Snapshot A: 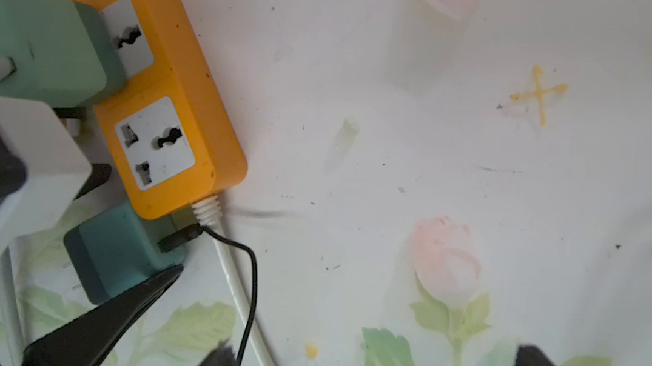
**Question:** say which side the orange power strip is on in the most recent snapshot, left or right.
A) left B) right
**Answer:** A

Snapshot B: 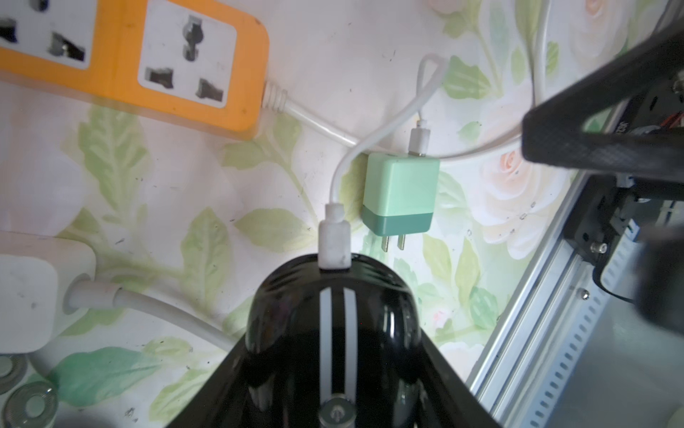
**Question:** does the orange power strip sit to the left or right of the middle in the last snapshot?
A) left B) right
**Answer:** A

